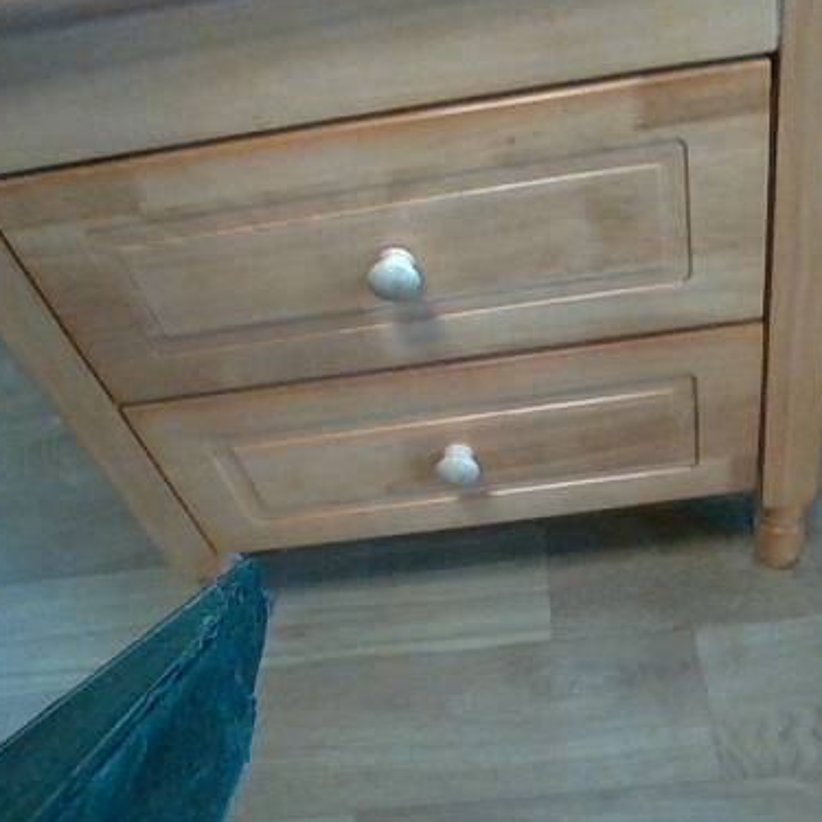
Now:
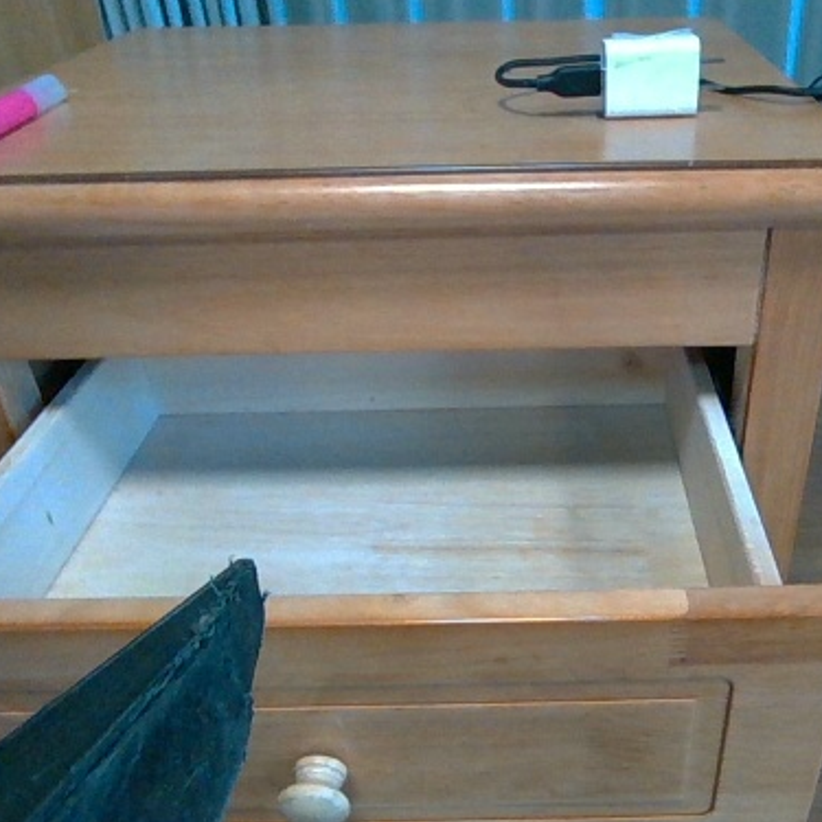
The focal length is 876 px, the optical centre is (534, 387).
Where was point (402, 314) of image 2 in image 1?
[385, 64]
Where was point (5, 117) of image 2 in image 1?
out of view
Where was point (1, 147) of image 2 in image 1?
out of view
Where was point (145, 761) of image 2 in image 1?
on the gripper
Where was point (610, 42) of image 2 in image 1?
out of view
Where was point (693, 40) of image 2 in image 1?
out of view
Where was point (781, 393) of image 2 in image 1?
[812, 104]
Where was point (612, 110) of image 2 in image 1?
out of view
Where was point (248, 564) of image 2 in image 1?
on the gripper
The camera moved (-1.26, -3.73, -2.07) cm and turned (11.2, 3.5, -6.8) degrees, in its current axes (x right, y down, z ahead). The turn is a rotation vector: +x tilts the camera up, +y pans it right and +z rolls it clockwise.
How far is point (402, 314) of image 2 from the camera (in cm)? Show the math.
Same point in image 1: (385, 64)
Lens distortion: small
Corrected for the turn = (385, 64) rotated by (-11.2, -3.5, 6.8) degrees = (367, 227)
Disparity in y = 227 − 314 = -87 px
Pixels from centre = 227 − 387 = -160 px
Depth = (focal length × move down − pixels from centre × move ahead) ÷ disparity = (876 × (-3.73) − (-160) × (-2.07)) ÷ (-87) = (-3267.48 − 331.2) ÷ (-87) = -3598.68 ÷ (-87) = 41.4 cm
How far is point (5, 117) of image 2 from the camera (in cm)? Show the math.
Same point in image 1: out of view, so can't triangulate
Estimated depth ≈ 43.0 cm
